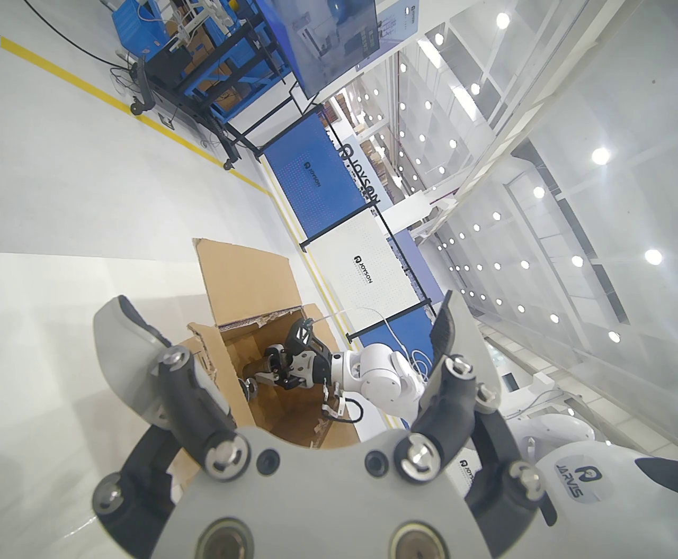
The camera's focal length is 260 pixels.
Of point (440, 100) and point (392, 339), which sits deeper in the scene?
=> point (440, 100)
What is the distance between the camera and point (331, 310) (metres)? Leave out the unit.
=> 3.38
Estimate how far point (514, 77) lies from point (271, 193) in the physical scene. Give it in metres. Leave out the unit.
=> 4.10
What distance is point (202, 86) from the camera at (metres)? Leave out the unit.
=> 2.30
